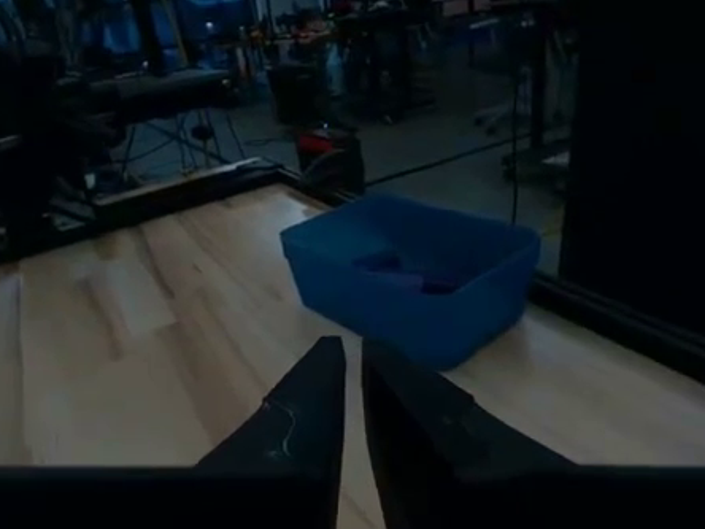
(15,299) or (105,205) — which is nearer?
(15,299)

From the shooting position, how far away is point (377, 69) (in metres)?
5.045

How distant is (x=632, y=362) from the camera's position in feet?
1.187

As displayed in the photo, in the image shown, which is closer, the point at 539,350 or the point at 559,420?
the point at 559,420

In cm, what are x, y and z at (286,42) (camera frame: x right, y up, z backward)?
(-64.9, 216.9, -500.1)

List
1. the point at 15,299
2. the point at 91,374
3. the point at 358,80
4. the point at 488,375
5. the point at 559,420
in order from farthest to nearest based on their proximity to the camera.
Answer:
the point at 358,80 → the point at 15,299 → the point at 91,374 → the point at 488,375 → the point at 559,420

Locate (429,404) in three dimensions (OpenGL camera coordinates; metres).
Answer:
(0.011, -0.020, -0.075)

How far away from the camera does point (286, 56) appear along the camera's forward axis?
5075 mm

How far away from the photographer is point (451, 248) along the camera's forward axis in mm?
476

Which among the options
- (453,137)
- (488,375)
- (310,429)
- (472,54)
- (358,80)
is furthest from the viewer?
(358,80)

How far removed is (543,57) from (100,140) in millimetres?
3713

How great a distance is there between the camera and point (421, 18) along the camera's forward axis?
4.834 m

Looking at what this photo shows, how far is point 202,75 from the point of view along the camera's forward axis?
1.055 metres

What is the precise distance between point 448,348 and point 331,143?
293.8 cm

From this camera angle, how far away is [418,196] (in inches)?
126.70

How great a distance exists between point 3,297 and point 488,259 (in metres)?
0.514

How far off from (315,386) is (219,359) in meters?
0.343

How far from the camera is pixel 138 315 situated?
0.477 meters

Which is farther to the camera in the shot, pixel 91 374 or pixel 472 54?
pixel 472 54

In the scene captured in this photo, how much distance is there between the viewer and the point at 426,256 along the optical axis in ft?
1.648

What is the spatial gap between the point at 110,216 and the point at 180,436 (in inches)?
18.62

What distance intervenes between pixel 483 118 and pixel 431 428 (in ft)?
15.653

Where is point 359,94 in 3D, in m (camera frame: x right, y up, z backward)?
(0.062, 1.702, -5.209)
